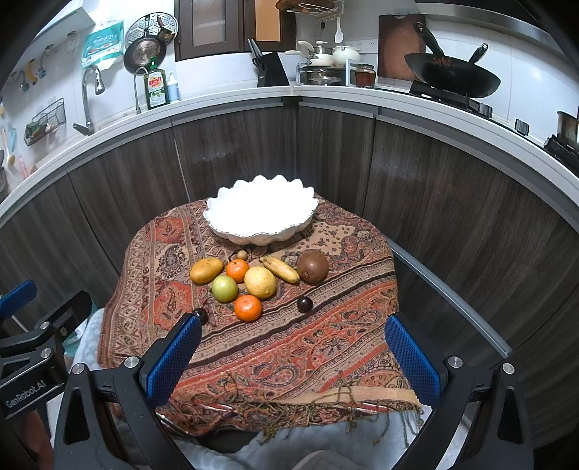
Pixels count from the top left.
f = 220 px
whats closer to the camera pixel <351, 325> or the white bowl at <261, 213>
pixel <351, 325>

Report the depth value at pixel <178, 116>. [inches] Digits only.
21.3

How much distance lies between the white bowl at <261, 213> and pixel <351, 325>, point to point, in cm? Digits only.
39.6

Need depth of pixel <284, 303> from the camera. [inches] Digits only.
15.4

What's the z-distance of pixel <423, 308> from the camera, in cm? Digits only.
54.5

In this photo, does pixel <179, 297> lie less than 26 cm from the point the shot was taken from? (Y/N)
N

